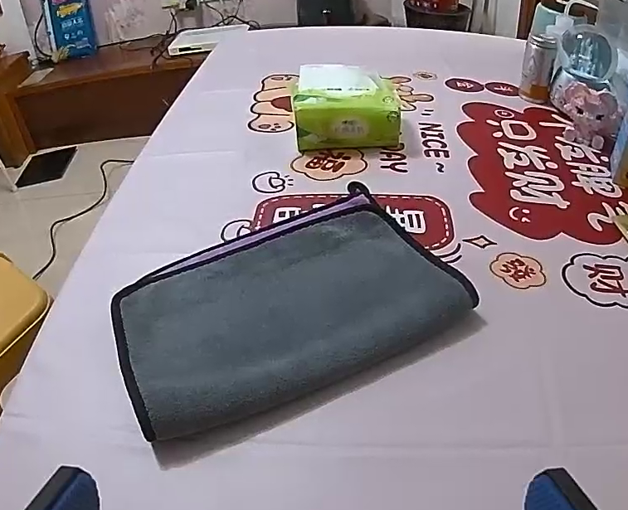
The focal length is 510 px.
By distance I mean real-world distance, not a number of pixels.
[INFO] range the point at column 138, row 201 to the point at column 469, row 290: 40cm
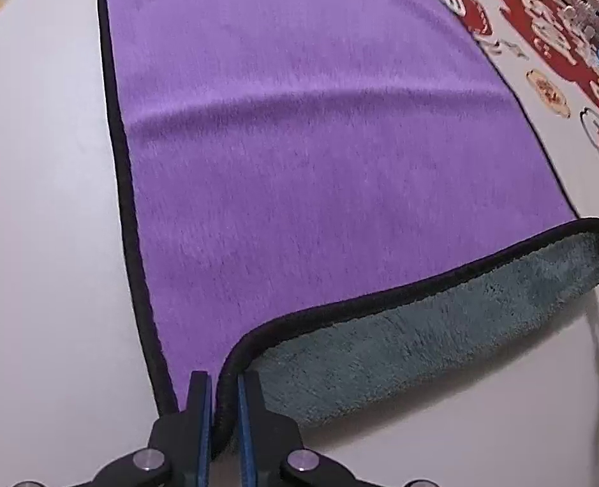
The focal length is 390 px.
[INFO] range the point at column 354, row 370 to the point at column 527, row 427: 13cm
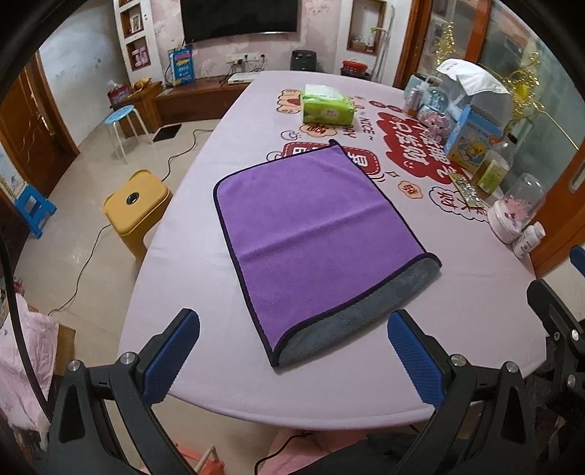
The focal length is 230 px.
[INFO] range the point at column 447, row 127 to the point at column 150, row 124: 248cm
